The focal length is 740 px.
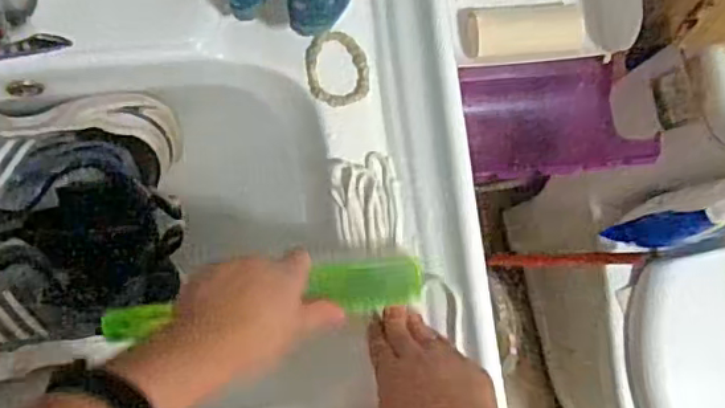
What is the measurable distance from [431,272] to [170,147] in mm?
257

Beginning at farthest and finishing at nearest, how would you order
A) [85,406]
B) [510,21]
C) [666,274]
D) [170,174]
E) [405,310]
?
[666,274] > [510,21] > [170,174] > [405,310] > [85,406]

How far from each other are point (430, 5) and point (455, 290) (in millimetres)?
229

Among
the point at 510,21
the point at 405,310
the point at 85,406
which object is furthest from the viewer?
the point at 510,21

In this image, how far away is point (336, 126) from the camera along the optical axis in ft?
2.03

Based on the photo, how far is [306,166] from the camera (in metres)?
0.63

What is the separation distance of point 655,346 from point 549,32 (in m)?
0.48

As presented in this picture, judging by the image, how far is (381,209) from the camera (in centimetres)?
60.6

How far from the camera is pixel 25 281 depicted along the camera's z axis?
1.933 feet

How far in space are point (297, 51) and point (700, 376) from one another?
0.75 meters

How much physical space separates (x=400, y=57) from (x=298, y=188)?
14.1 centimetres

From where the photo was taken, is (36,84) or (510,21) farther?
(510,21)

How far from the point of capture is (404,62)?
615mm

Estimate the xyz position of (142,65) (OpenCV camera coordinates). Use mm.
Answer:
(-191, -120, 645)

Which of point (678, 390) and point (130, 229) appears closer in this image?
point (130, 229)

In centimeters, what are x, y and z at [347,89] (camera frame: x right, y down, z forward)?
(-1.3, -9.6, 62.1)

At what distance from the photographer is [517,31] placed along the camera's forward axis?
83.3 centimetres

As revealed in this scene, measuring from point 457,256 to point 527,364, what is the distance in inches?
34.35

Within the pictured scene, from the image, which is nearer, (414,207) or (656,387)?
(414,207)

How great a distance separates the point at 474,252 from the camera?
1.888ft

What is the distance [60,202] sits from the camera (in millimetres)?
600

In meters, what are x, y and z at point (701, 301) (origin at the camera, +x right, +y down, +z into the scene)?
(0.465, 0.133, 1.018)

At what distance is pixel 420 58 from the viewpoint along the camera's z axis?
609 millimetres
